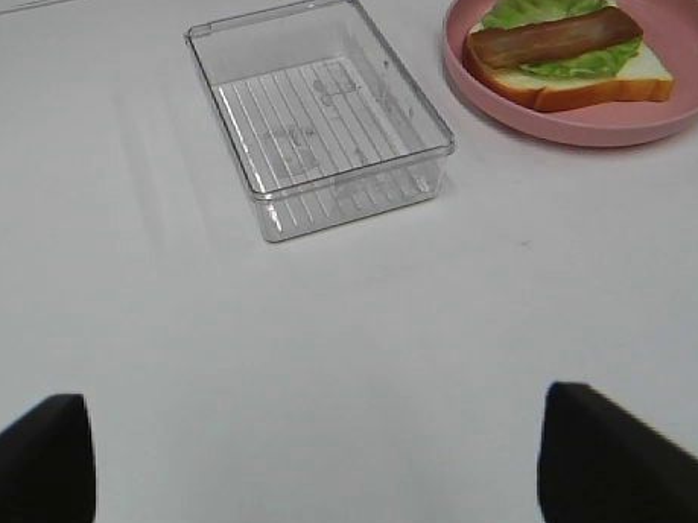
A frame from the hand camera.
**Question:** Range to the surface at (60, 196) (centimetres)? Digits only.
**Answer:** 49.9

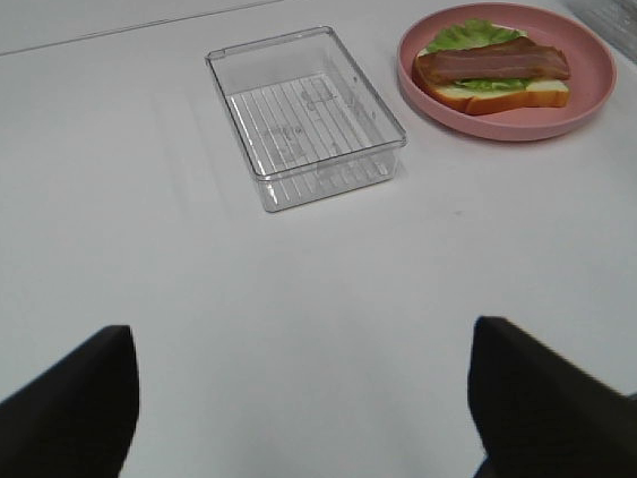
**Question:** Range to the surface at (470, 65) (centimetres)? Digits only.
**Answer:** 54.9

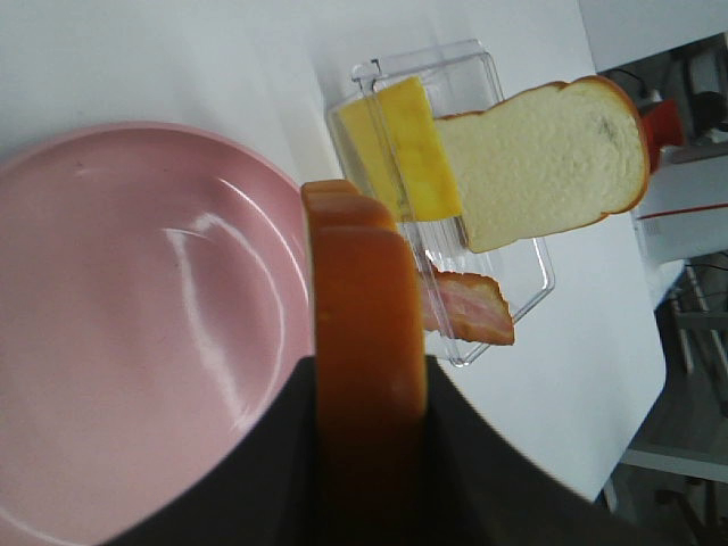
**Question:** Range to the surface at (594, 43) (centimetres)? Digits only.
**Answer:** 62.9

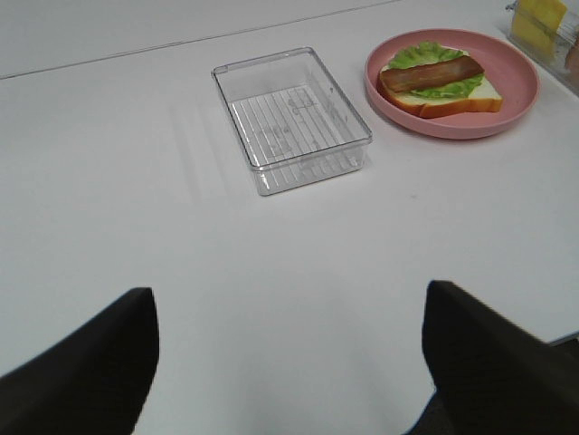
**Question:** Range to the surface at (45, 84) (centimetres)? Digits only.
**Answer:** 62.2

